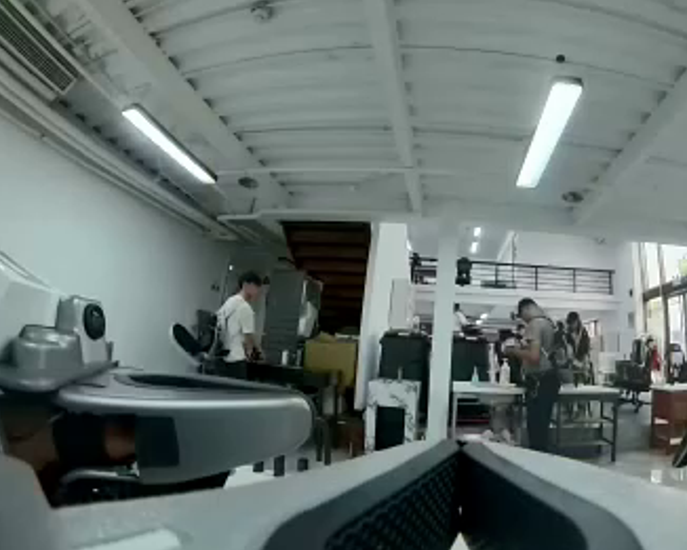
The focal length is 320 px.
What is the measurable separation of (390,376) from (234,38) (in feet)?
11.015

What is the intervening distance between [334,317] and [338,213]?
84.41 inches

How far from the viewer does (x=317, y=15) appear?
164.2cm

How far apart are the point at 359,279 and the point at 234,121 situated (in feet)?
9.253

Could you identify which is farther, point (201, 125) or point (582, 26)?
point (201, 125)

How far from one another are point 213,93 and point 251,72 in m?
0.460

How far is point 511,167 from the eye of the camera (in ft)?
8.630

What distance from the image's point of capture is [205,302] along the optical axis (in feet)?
16.727

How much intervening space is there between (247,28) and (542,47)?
1.788 metres

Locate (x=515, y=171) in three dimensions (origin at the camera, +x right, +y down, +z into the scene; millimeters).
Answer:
(1590, -1039, 2690)

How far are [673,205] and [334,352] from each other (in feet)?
14.112

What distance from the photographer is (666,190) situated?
2081 millimetres

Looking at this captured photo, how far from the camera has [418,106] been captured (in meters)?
2.210

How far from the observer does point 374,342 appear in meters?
3.884

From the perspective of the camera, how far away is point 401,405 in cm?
275.4

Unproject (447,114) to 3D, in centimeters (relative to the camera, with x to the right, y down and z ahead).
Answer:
(72.4, -124.5, 221.9)

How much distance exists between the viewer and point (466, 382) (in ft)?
10.304

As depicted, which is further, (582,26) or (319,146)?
(319,146)

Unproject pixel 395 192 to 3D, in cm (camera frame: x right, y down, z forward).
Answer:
(55.7, -94.8, 361.6)

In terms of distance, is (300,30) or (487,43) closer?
(487,43)

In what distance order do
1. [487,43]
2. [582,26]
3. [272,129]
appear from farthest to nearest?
[272,129], [487,43], [582,26]

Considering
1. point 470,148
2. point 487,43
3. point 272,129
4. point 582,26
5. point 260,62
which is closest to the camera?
point 582,26

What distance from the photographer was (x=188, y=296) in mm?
4761
